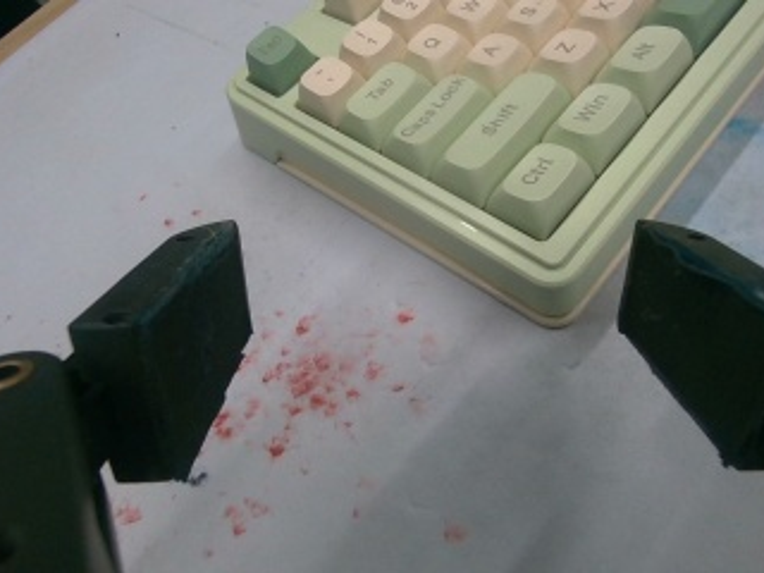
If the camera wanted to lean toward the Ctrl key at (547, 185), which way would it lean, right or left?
right

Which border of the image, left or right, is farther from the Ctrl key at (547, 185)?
left

